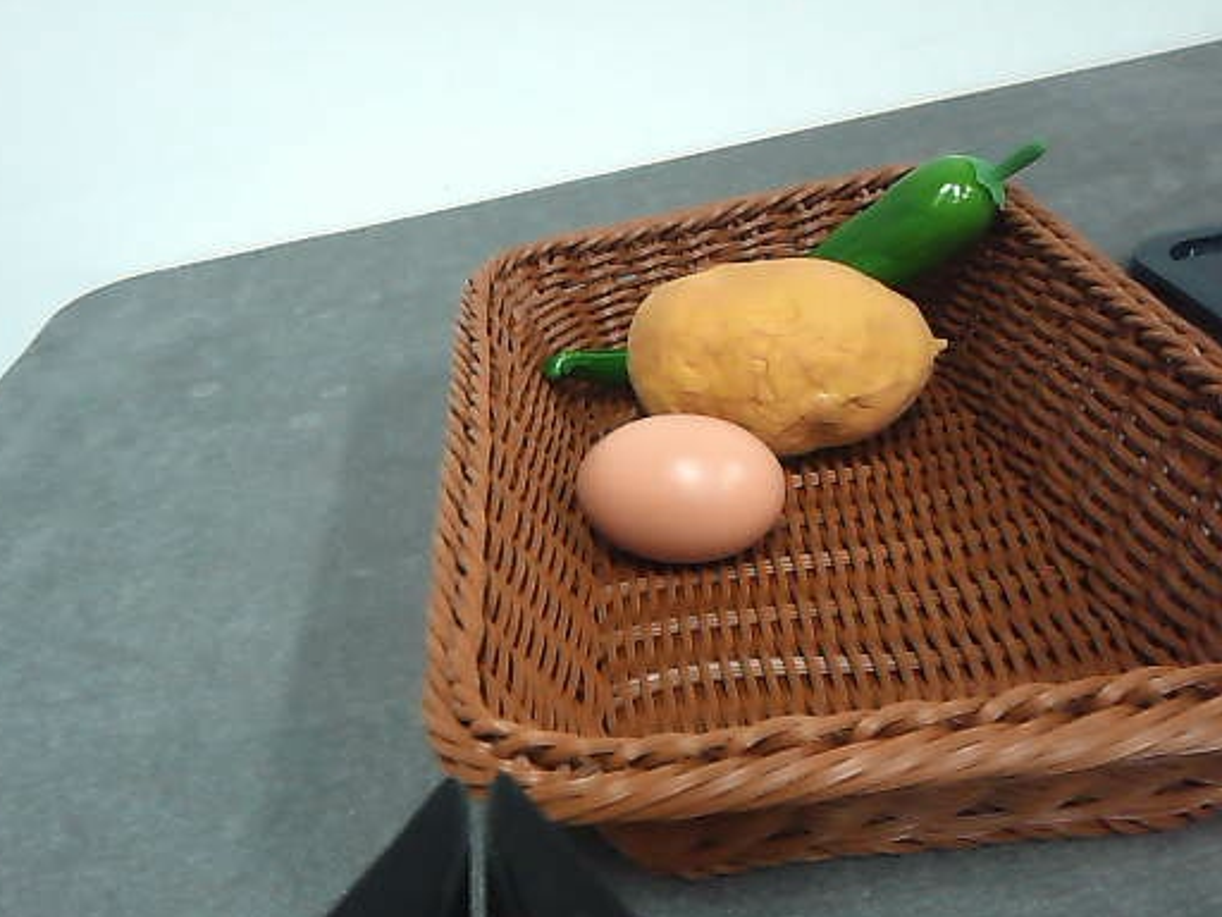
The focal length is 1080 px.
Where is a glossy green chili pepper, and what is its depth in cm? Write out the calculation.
Pixel: (927, 216)
Endpoints: (907, 172), (963, 247)
Span in the image = sqrt((963 - 907)**2 + (247 - 172)**2) = 94 px
Real span ~ 3.2 cm
Depth = focal length * real span / span in the image = 1080 * 3.2 / 94 = 36.8 cm
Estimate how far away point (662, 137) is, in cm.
68.4
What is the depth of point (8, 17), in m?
0.636
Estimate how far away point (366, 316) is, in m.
0.579
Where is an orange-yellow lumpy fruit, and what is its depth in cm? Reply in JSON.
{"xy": [784, 349], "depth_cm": 32.1}
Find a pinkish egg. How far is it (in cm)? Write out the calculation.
Pixel: (679, 488)
Endpoints: (578, 488), (786, 488)
Span in the image = 786 - 578 = 208 px
Real span ~ 5.9 cm
Depth = focal length * real span / span in the image = 1080 * 5.9 / 208 = 30.6 cm
